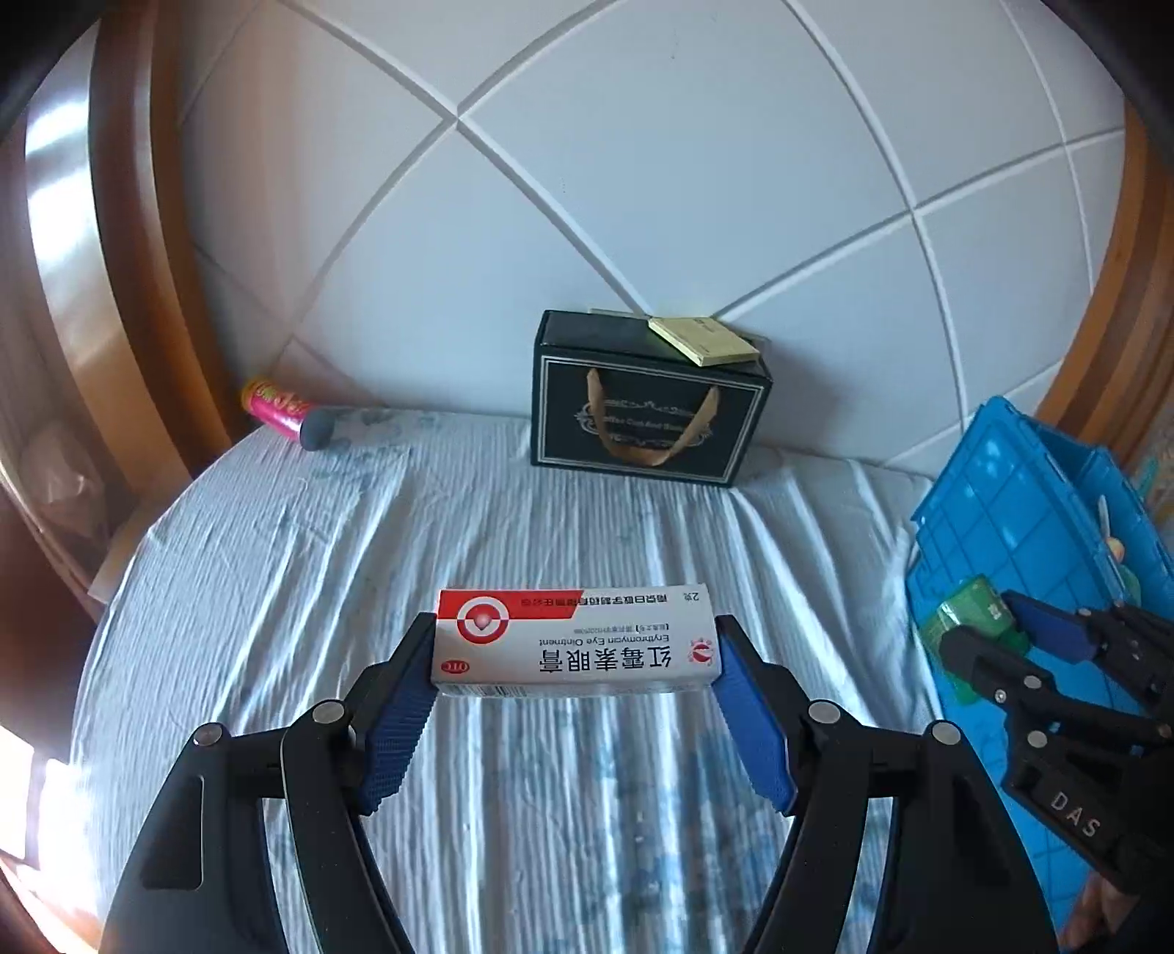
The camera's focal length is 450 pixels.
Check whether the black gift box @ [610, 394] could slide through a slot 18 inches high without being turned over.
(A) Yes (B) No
A
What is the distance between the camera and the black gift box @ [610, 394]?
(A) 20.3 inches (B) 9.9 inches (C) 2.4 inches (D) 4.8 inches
A
